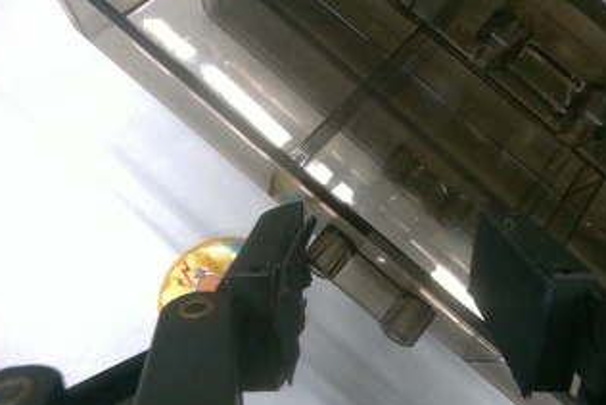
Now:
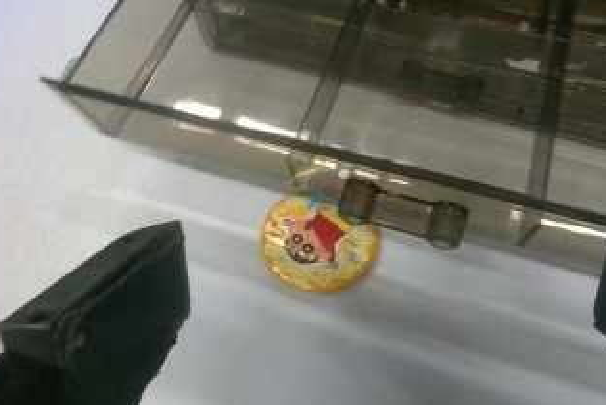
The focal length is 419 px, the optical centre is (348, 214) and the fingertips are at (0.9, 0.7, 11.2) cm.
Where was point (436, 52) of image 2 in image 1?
[436, 151]
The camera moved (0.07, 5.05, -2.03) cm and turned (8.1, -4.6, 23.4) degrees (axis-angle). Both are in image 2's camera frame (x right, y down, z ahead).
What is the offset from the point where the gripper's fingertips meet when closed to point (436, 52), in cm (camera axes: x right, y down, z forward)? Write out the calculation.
In image 1: (436, 151)
Lens distortion: small
With the camera's turn undone = (436, 151) rotated by (-8.1, 4.6, -23.4) degrees = (448, 172)
Shift in y = 172 - 52 = 120 px
Pixels from centre = 172 - 214 = -42 px
Depth = (focal length * move down - pixels from centre * move ahead) / shift = (419 * 5.05 - (-42) * (-2.03)) / 120 = (2115.95 - 85.26) / 120 = 2030.69 / 120 = 16.9 cm
Right of the camera = (x - centre x) * depth / focal length = (436 - 348) * 16.9 / 419 = 3.5 cm
Down from the camera = (y - centre y) * depth / focal length = (52 - 214) * 16.9 / 419 = -6.5 cm
Offset = (right, down, depth) - fingertips = (3.5, -6.5, 16.9) - (0.9, 0.7, 11.2) = (2.6, -7.2, 5.7) cm
Between the fingers? no
